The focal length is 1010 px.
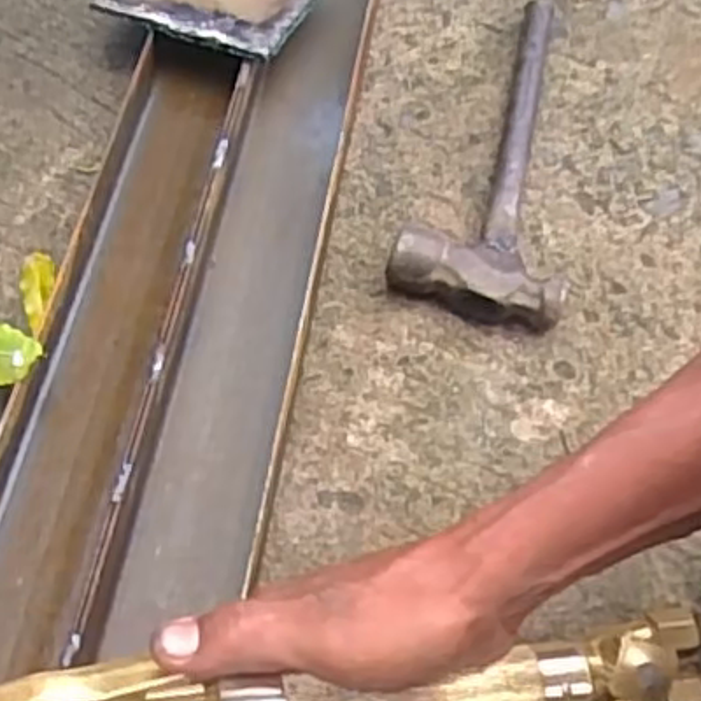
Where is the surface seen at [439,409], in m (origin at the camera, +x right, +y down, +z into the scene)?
(0.049, 0.032, 0.593)

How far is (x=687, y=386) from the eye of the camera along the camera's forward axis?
16.07 inches

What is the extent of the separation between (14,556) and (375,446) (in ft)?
0.671

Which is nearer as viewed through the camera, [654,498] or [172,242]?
[654,498]

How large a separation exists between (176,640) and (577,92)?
48.8 cm

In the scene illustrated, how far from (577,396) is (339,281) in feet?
0.511

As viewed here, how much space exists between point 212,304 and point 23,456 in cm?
14.5

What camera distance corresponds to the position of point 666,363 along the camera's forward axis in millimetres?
620

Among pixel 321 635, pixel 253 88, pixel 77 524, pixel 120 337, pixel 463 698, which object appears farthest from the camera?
pixel 253 88

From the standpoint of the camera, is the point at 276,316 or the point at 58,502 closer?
the point at 58,502

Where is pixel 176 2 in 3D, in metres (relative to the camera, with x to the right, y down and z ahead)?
(-0.120, -0.240, 0.672)

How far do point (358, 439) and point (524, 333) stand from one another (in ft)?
0.397

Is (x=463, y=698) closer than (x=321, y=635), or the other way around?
(x=321, y=635)

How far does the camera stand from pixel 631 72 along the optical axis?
714 millimetres

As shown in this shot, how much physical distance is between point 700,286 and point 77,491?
39.2cm

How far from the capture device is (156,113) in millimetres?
670

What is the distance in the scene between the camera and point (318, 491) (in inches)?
22.23

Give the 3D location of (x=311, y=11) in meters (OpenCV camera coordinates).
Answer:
(-0.027, -0.234, 0.680)

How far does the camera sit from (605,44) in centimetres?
72.5

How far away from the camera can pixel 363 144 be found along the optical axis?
67.7cm

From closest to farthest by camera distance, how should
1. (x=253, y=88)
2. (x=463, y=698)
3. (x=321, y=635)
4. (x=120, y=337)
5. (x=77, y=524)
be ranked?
(x=321, y=635), (x=463, y=698), (x=77, y=524), (x=120, y=337), (x=253, y=88)

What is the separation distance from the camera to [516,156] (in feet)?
2.120

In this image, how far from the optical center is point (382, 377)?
0.599m
